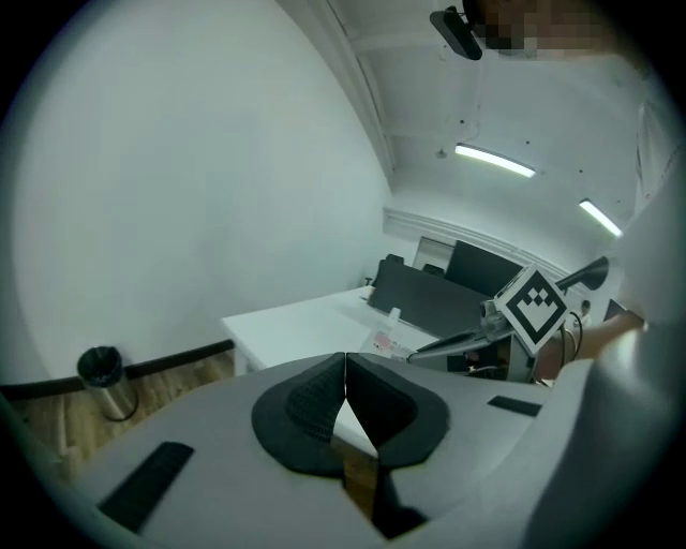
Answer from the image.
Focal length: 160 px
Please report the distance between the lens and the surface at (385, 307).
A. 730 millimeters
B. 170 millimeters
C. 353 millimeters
A.

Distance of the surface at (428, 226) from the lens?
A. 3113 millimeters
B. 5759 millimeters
A.

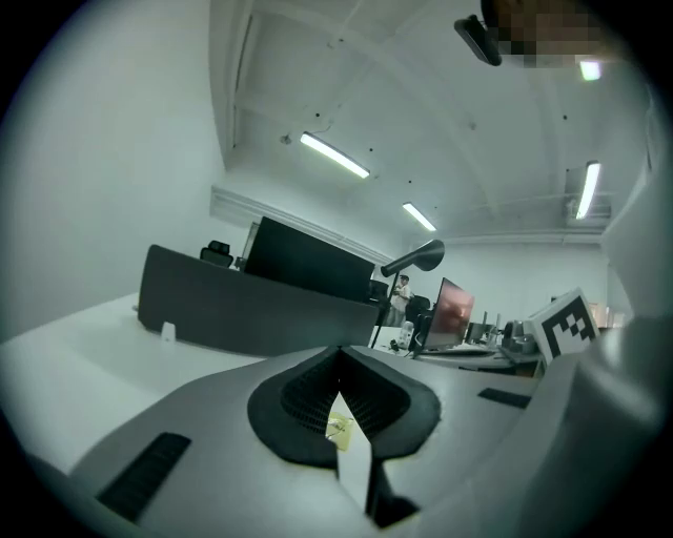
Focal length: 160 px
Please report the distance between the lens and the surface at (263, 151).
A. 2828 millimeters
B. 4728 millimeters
A.

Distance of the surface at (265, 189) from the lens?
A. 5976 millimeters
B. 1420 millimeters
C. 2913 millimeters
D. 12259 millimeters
C.

